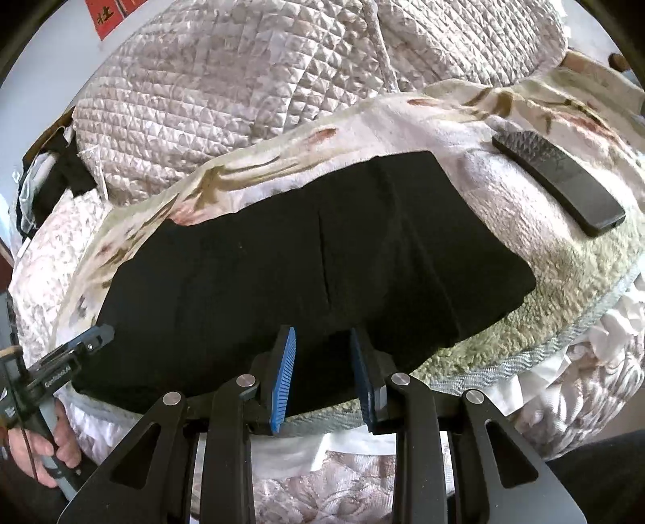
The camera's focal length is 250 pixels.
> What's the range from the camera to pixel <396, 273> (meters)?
0.128 m
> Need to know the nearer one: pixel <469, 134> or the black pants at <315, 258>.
The black pants at <315, 258>
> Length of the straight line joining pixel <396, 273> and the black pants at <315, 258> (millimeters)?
50 mm
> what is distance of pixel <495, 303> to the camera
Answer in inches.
3.9 in
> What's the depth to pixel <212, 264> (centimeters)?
19.2 cm
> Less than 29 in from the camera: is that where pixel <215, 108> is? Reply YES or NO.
YES
